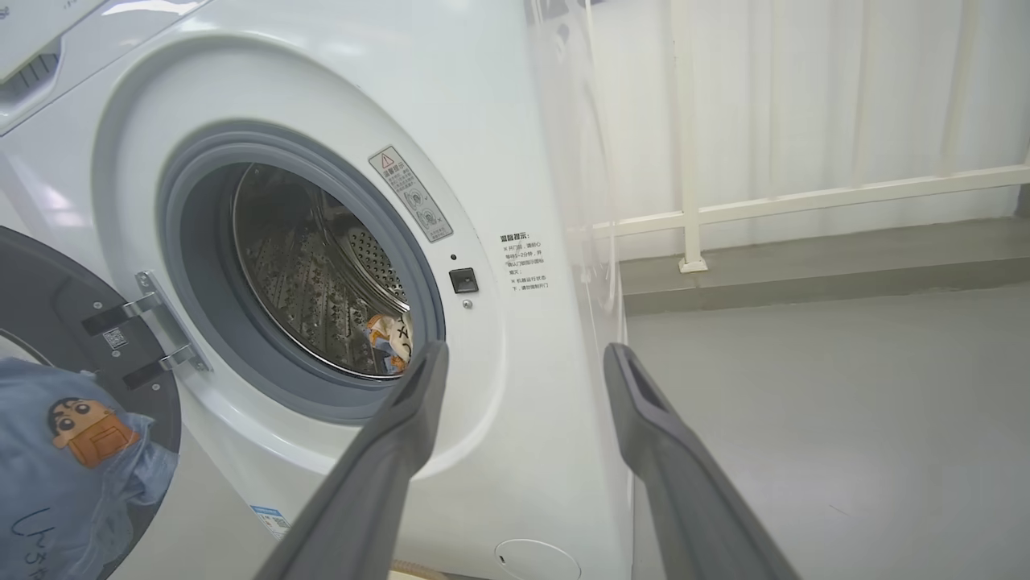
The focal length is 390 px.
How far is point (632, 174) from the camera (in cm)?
99.1
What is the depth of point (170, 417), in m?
0.461
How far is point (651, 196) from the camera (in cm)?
100.6
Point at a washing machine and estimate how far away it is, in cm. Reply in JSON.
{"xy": [309, 167], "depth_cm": 32.5}
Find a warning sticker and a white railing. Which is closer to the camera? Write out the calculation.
Warning sticker: pixel (388, 162), depth ≈ 30.9 cm
White railing: pixel (949, 182), depth ≈ 82.3 cm
Depths: 30.9 < 82.3
Answer: warning sticker
